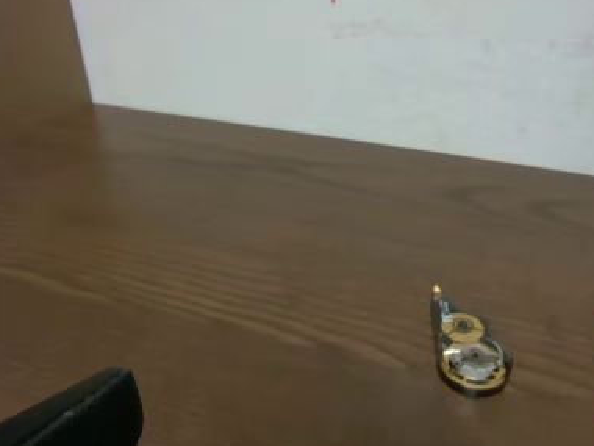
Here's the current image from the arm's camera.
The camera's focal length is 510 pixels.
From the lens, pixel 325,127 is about 64.3 centimeters away.
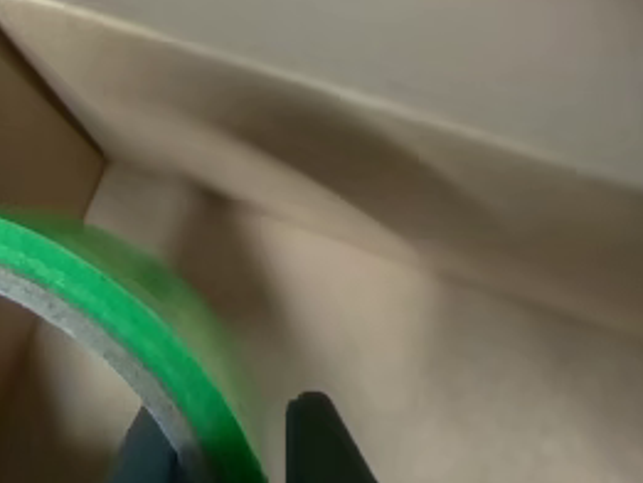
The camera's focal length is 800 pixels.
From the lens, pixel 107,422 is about 22.4 centimeters away.
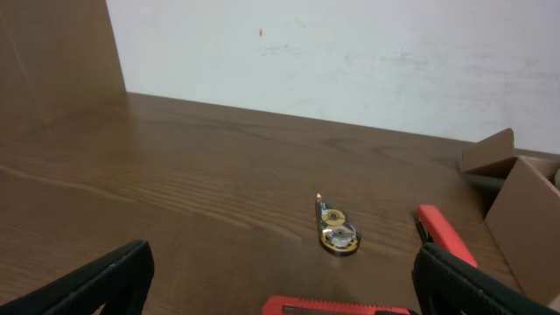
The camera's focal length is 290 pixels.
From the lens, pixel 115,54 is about 65.8 centimeters away.
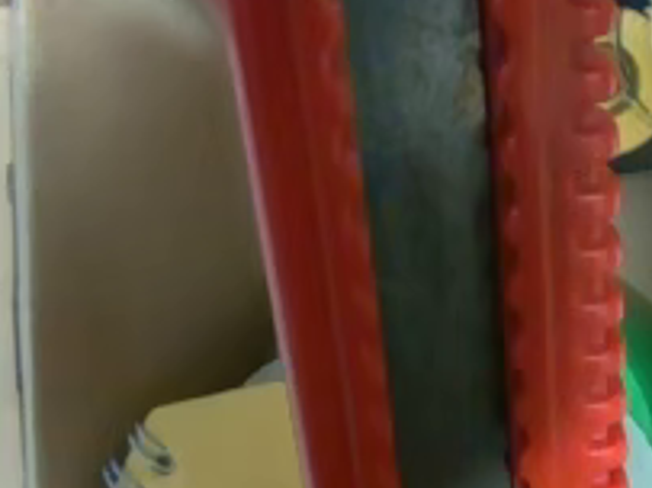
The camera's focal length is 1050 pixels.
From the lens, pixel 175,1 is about 22.1 centimeters away.
